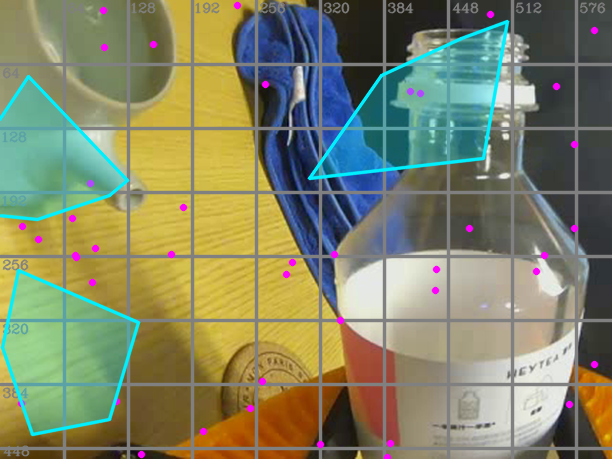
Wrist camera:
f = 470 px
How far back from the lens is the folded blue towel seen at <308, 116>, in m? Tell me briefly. Looks like 0.303 meters.
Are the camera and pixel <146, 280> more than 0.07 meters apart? Yes
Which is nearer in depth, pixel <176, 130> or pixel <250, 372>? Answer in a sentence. That would be pixel <250, 372>.
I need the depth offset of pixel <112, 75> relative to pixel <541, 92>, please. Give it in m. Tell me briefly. Roughly -0.274 meters.
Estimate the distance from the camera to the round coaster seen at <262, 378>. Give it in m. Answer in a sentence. The camera is 0.194 meters from the round coaster seen at <262, 378>.
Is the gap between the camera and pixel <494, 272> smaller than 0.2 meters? Yes
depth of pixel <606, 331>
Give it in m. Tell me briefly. 0.390 meters from the camera.
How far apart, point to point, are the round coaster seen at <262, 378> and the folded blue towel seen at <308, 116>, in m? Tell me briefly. Around 0.194 meters, point to point.
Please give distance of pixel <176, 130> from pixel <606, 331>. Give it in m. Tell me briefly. Somewhere around 0.442 meters.
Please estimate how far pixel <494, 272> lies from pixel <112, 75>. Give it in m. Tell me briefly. 0.110 meters
